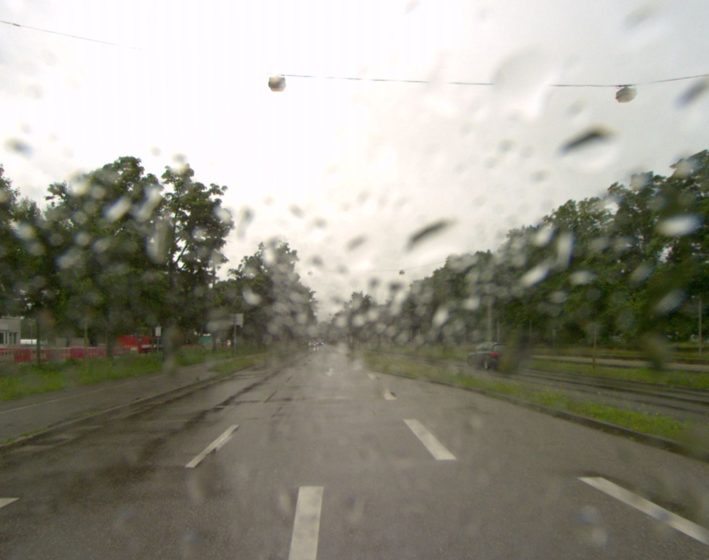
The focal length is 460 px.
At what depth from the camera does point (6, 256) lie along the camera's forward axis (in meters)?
19.9

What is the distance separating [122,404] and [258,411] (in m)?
4.02

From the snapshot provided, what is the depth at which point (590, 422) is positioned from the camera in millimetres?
8372

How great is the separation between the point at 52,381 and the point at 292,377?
9.22 m

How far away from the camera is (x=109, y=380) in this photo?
58.9 feet

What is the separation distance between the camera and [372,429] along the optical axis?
826cm

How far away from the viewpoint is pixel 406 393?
44.9 ft

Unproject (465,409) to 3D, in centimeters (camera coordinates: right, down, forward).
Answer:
(258, 306, 1077)

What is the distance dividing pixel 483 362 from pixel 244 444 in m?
21.0

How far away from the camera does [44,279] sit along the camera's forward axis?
85.2 ft

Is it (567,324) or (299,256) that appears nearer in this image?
(299,256)

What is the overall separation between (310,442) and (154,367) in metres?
19.9

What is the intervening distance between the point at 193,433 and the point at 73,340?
60508 mm

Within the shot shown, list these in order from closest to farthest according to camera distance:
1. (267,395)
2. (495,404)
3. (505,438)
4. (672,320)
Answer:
(505,438), (495,404), (267,395), (672,320)

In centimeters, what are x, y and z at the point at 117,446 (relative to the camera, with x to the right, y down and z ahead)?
(-401, 279, 726)

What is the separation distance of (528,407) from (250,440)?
6224 mm

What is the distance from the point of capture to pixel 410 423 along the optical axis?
900 centimetres

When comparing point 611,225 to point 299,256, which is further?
point 611,225

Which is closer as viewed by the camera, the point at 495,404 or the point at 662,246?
the point at 495,404

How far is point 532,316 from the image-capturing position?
61424 mm

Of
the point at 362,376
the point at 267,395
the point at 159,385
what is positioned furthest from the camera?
the point at 362,376

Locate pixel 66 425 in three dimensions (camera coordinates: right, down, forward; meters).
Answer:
(-5.92, 2.97, 8.79)

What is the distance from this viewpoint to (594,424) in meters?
8.20
